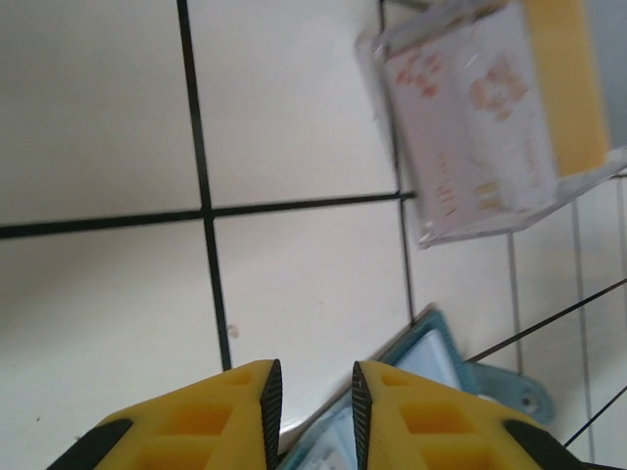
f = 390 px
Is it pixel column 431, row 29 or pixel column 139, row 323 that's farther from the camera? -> Pixel column 431, row 29
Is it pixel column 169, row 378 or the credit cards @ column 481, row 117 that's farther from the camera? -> The credit cards @ column 481, row 117
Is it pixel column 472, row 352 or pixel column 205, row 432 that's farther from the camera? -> Pixel column 472, row 352
